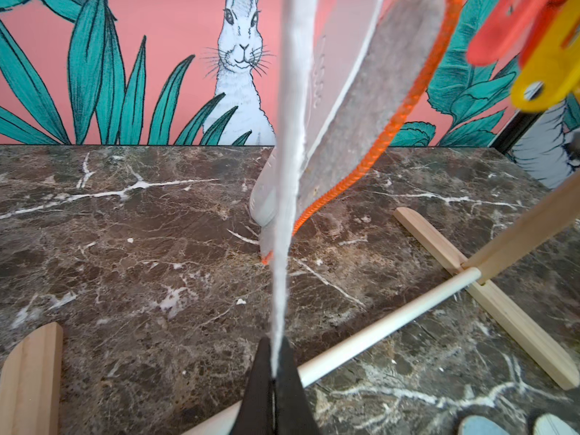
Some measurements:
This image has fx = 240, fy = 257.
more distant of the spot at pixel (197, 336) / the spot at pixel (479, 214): the spot at pixel (479, 214)
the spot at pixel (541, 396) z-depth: 25cm
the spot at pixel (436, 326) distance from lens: 27cm
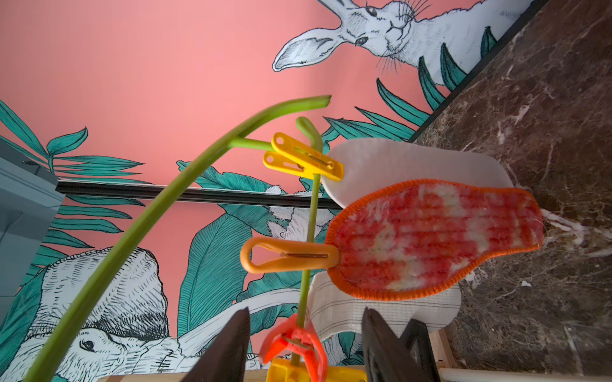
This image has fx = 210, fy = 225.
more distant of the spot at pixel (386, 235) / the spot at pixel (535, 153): the spot at pixel (535, 153)
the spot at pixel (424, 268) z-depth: 14cm
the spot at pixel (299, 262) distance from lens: 12cm
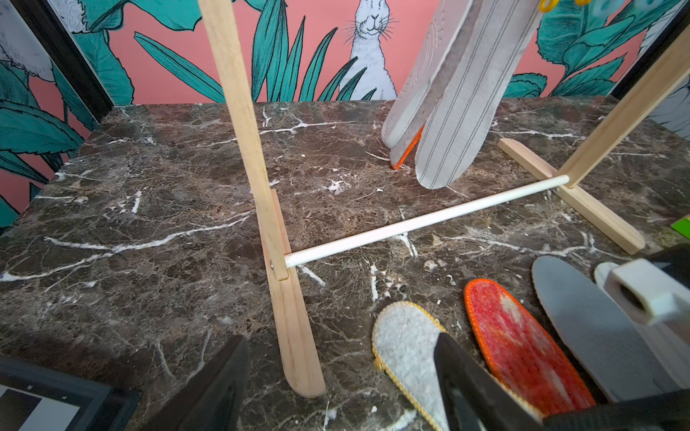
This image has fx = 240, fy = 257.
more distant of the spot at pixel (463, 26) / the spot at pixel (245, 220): the spot at pixel (245, 220)
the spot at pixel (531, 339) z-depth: 22cm
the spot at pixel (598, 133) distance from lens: 31cm
